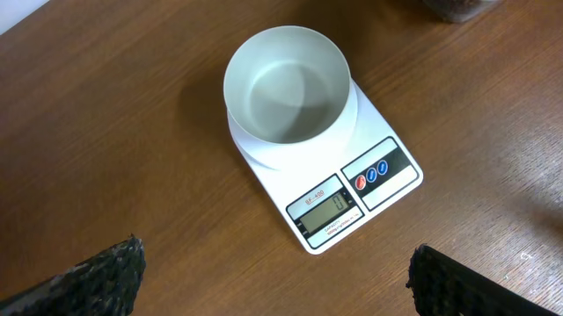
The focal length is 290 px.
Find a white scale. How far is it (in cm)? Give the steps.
Location: (331, 197)
Edge pixels: (271, 198), (386, 122)
Apparent size = √((386 − 271)² + (198 − 122)²) = 138 px
Actual size ≈ 15.4 cm
Depth = focal length × actual size / apparent size = 290 × 15.4 / 138 = 32.4 cm
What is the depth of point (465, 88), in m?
0.337
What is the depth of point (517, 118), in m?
0.325
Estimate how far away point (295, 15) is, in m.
0.377
